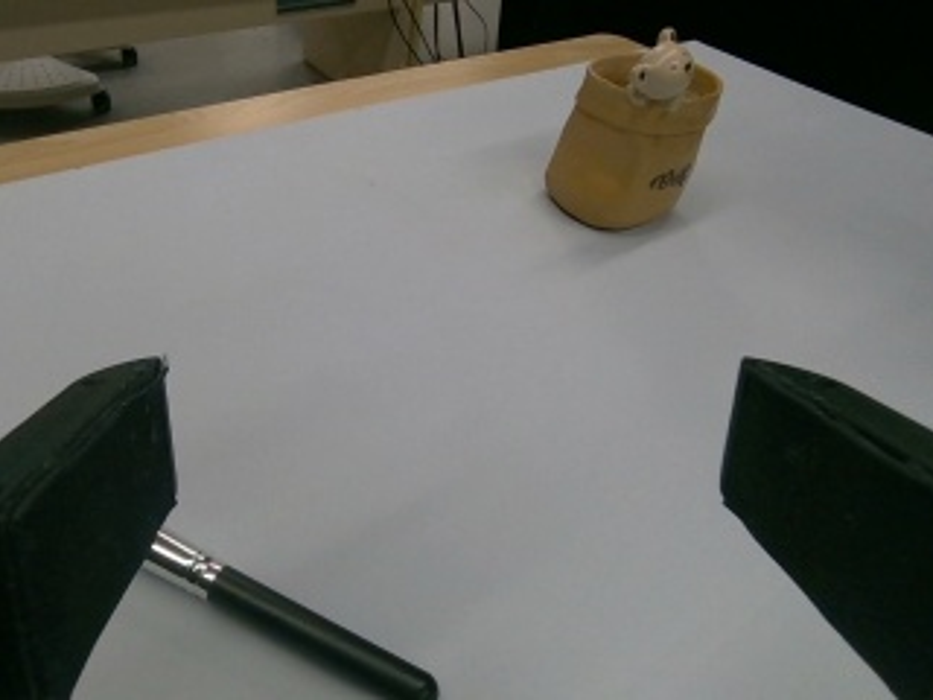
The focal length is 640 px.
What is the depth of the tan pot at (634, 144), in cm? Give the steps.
Real size: about 7.2 cm
Edges: (574, 105), (696, 153)
Apparent size = sqrt((696 - 574)^2 + (153 - 105)^2) = 131 px
Depth = focal length * real size / apparent size = 640 * 7.2 / 131 = 35.2 cm
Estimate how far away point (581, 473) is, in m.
0.24
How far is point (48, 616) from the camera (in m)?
0.07
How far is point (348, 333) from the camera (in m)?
0.29
